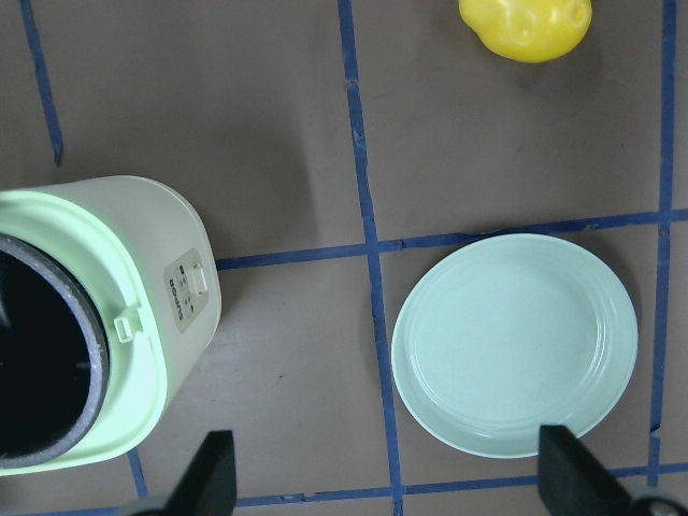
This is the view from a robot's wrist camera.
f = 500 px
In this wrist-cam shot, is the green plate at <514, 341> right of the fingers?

Yes

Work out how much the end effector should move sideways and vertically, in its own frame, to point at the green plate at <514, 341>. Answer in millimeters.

Right: 131 millimeters, down: 38 millimeters

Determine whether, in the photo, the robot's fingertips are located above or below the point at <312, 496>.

Above

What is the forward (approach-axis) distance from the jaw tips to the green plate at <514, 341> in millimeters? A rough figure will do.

263 millimeters

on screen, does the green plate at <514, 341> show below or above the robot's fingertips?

Above

